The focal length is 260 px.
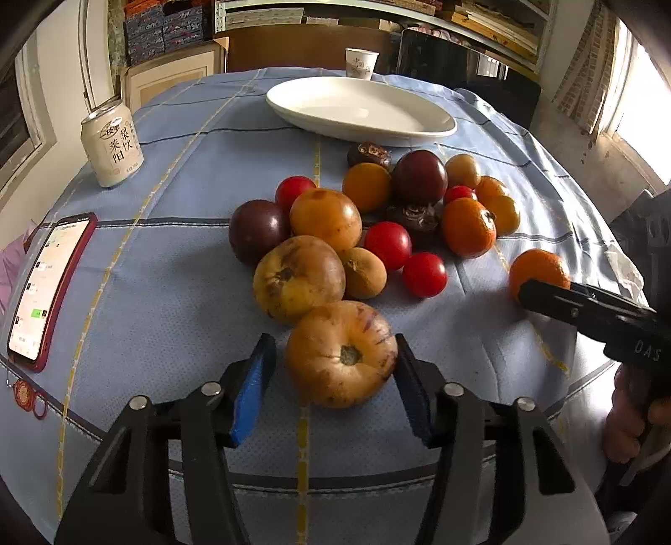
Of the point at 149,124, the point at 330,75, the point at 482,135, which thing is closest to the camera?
the point at 149,124

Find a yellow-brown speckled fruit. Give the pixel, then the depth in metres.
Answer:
(342, 354), 0.098 metres

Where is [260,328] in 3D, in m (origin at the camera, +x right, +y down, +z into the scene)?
(-0.038, 0.028, 0.132)

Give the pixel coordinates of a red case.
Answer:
(50,289)

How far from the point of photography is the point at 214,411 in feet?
0.216

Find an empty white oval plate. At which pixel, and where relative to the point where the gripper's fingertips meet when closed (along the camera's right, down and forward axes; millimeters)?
(360,111), offset (42, -272, 185)

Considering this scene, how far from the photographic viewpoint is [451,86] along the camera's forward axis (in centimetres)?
101.0

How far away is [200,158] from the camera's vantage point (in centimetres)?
22.9

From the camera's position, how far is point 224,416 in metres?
0.066

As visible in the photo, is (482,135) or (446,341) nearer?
(446,341)

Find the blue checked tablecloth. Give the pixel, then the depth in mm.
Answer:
[167,293], 139 mm

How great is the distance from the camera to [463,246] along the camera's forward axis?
0.523 ft

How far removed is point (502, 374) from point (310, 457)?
0.374ft

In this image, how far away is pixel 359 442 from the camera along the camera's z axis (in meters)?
0.097

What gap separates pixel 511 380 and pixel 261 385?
136mm

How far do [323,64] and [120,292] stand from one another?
138.5 centimetres

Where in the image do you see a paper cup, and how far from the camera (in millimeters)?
(360, 63), 402 millimeters

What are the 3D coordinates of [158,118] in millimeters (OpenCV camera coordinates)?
(-295, -270, 302)

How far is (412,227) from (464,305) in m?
0.062

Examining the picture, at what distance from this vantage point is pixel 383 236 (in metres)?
0.150

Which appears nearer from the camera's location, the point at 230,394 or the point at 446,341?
the point at 230,394

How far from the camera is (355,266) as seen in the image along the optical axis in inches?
5.27

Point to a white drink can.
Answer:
[113,146]
